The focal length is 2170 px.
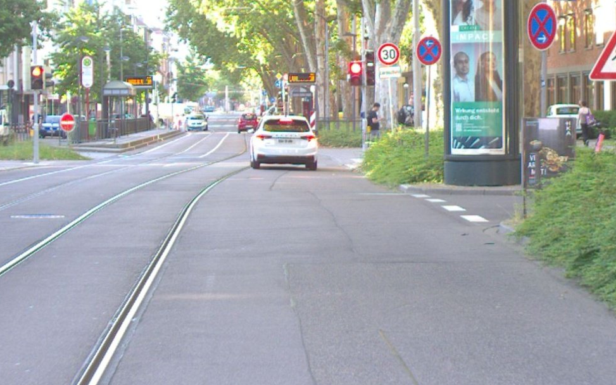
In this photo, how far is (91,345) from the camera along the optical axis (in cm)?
1391

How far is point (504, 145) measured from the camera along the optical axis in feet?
131

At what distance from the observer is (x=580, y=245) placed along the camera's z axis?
2003 cm

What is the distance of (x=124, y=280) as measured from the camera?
62.7 feet

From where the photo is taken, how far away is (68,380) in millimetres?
12069

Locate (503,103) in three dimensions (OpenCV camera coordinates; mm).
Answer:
(3590, -1624, 39800)

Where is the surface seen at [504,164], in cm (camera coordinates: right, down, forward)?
(362, -51, 3988)

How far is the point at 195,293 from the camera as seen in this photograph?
1777 centimetres

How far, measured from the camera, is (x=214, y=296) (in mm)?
17608

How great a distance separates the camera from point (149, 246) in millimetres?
23831

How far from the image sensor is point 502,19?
39.8 metres
